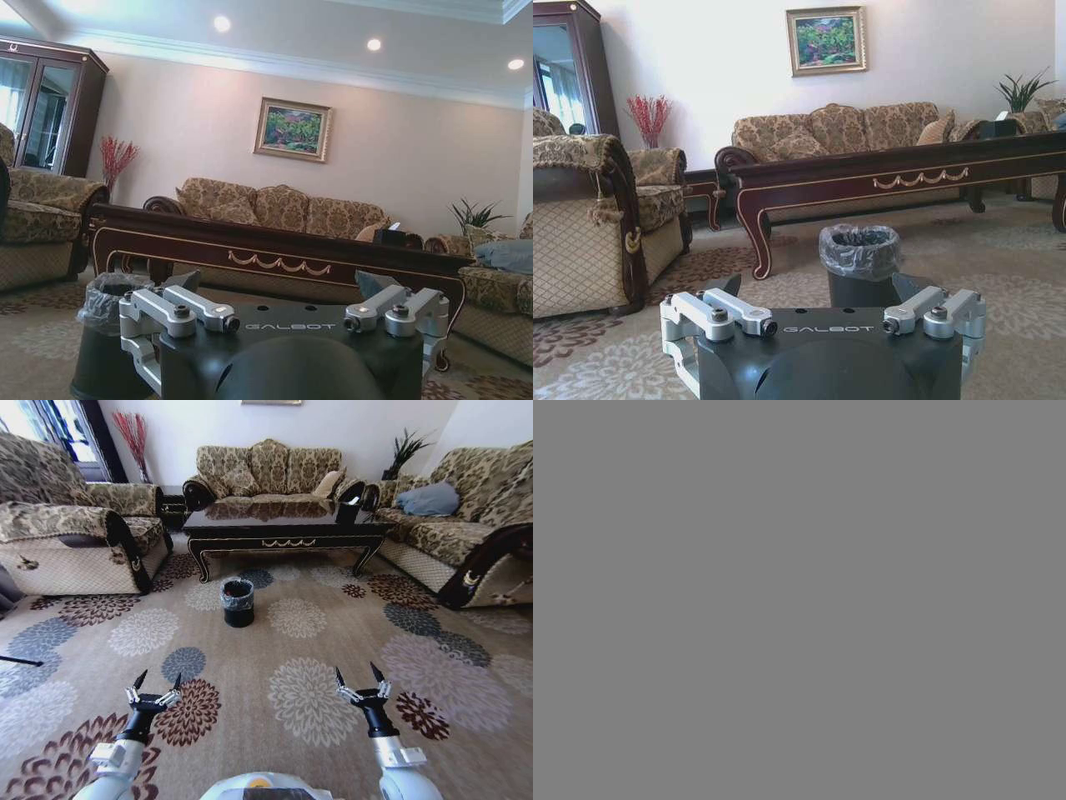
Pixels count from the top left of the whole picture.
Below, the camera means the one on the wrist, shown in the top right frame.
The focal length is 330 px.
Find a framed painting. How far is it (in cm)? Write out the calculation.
Pixel: (826, 39)
Endpoints: (788, 43), (866, 38)
Size in the image = √((866 - 788)² + (43 - 38)²) = 78 px
True size ≈ 81.2 cm
Depth = focal length · true size / size in the image = 330 · 81.2 / 78 = 343.5 cm
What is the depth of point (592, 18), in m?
3.002
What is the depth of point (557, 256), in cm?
115.4
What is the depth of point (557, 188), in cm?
103.7
